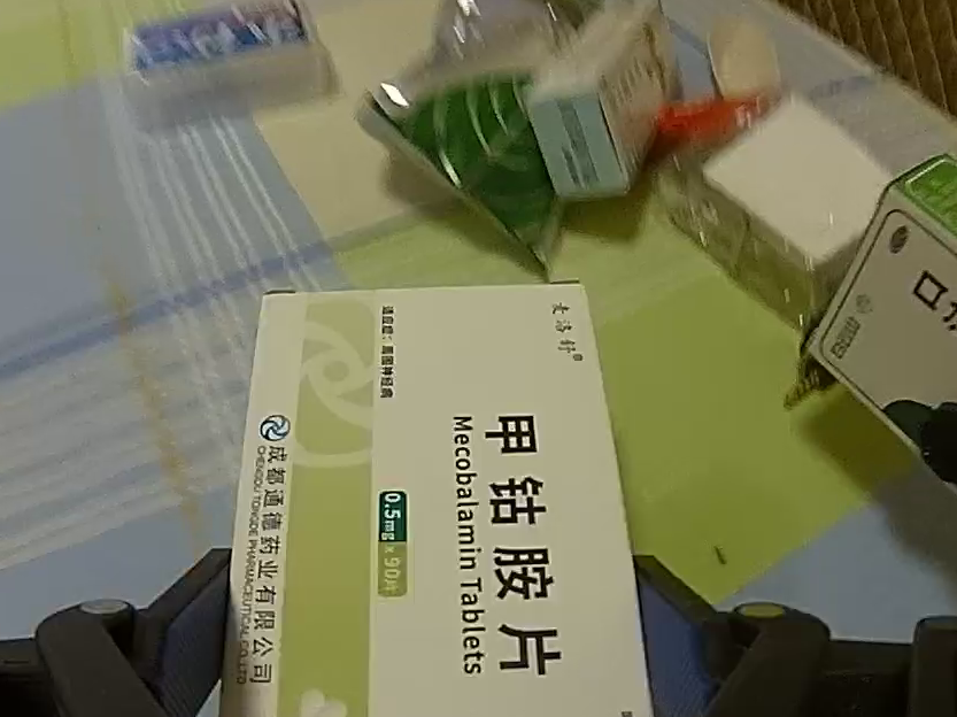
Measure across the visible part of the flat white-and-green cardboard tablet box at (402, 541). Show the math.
Physical size ≈ 6.8 cm
Edge pixels: (235, 532), (630, 554)
Size in pixels = √((630 − 235)² + (554 − 532)²) = 396 px
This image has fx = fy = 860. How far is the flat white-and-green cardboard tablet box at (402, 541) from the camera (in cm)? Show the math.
Distance from the camera = focal length × physical size / size in pixels = 860 × 6.8 / 396 = 14.8 cm
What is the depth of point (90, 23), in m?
0.423
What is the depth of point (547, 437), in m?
0.155
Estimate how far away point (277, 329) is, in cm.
17.2
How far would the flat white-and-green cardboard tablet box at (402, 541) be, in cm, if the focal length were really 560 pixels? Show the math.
Distance from the camera = focal length × physical size / size in pixels = 560 × 6.8 / 396 = 9.6 cm
